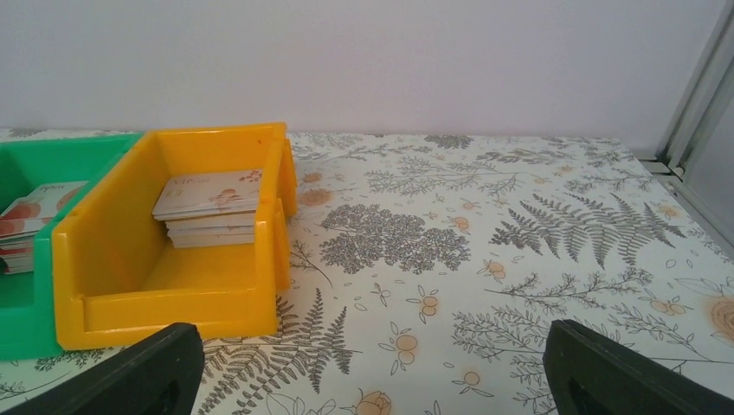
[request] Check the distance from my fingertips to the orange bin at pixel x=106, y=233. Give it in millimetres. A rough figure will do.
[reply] Roughly 222 millimetres.
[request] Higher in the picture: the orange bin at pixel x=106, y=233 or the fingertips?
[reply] The orange bin at pixel x=106, y=233.
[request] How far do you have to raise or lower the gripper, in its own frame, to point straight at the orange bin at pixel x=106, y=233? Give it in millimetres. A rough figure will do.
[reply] Down by 43 millimetres.
